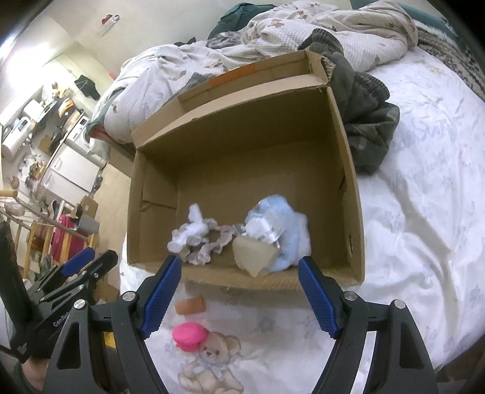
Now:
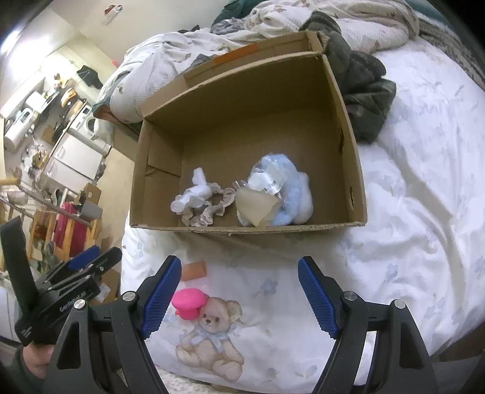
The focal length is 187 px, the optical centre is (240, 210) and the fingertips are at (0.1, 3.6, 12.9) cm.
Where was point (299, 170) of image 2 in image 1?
[297, 211]
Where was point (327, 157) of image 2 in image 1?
[327, 195]
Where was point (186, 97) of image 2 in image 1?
[180, 130]
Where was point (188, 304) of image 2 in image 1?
[189, 338]
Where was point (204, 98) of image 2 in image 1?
[199, 129]
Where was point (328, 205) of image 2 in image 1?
[326, 247]
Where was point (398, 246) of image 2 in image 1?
[394, 286]
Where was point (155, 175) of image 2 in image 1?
[150, 210]
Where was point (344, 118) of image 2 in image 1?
[347, 159]
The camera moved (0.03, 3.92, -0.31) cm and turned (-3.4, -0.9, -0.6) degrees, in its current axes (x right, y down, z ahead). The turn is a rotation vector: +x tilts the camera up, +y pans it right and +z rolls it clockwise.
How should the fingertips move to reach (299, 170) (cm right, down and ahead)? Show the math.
Match in image 1: (297, 211)
Lens distortion: small
With the camera's turn undone = (297, 211) rotated by (3.4, 0.9, 0.6) degrees = (300, 200)
Disparity in y = 200 - 170 = 30 px
Pixels from centre = 200 - 210 = -10 px
Depth = (focal length * move down - pixels from centre * move ahead) / disparity = (187 * 3.92 - (-10) * (-0.31)) / 30 = (733.04 - 3.1) / 30 = 729.94 / 30 = 24.3 cm
Right of the camera: about 8.0 cm
Down from the camera: about -5.4 cm
From the fingertips = (right, down, depth) - fingertips = (8.0, -5.4, 24.3) - (0.1, 3.6, 12.9) = (7.9, -9.0, 11.4) cm
Is that point where the fingertips would close? no
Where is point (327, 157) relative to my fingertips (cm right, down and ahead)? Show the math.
Match in image 1: (327, 195)
Lens distortion: too large to triangulate
Depth: about 22.0 cm
Right of the camera: about 11.4 cm
Down from the camera: about -7.0 cm
From the fingertips = (right, down, depth) - fingertips = (11.4, -7.0, 22.0) - (0.1, 3.6, 12.9) = (11.3, -10.6, 9.1) cm
Is that point where the fingertips would close? no
